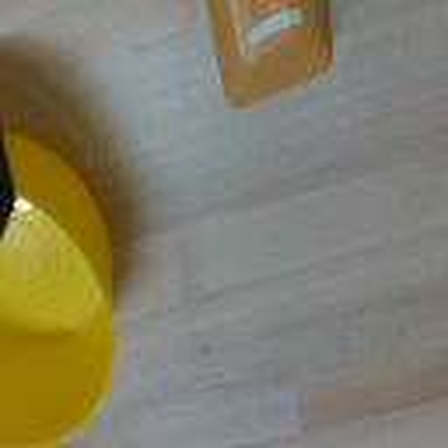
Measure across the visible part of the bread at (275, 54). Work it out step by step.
Real size ≈ 4.5 cm
Edges: (218, 54), (330, 54)
Size in pixels = 330 − 218 = 112 px
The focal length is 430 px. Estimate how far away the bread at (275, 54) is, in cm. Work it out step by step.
Distance = focal length × real size ÷ size in pixels = 430 × 4.5 ÷ 112 = 17.3 cm
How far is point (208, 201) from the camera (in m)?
0.220
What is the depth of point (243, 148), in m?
0.209
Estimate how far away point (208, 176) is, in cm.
21.5
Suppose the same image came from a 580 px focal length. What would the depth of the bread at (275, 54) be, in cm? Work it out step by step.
Distance = focal length × real size ÷ size in pixels = 580 × 4.5 ÷ 112 = 23.3 cm
